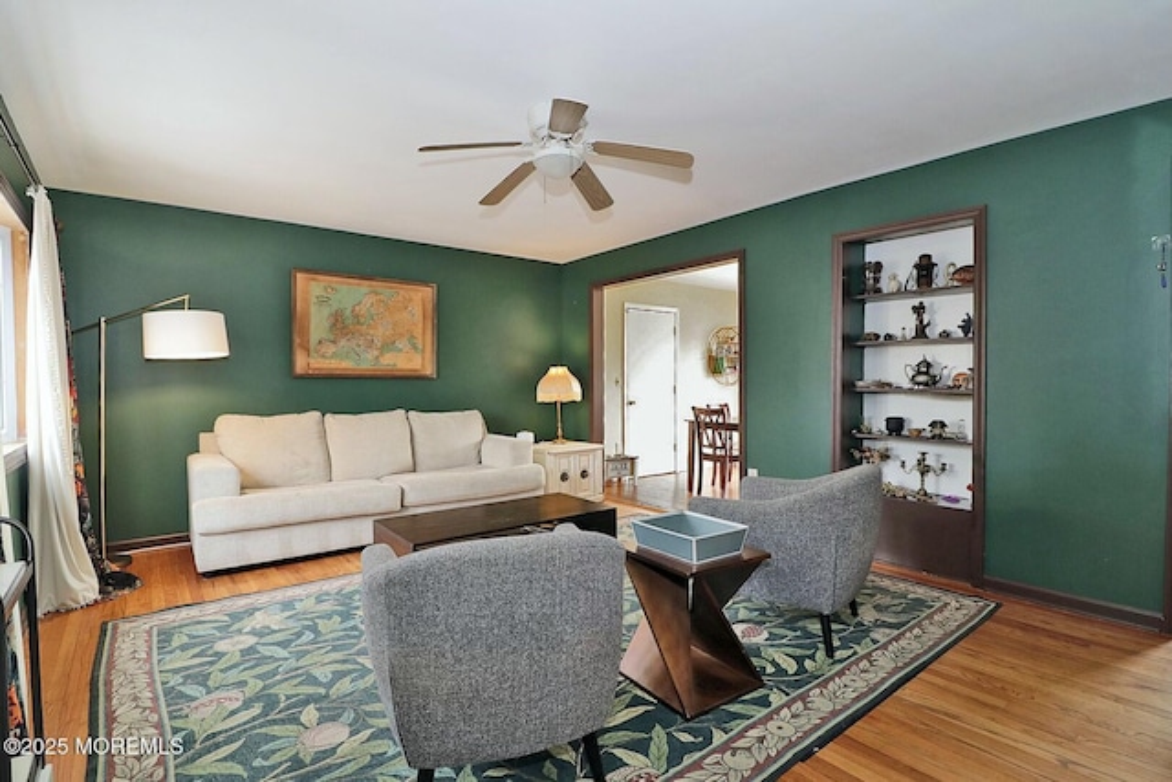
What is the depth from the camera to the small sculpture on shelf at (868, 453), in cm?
402.7
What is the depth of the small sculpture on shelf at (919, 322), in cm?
379.6
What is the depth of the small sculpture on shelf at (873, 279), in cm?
402.7
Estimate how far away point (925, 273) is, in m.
3.732
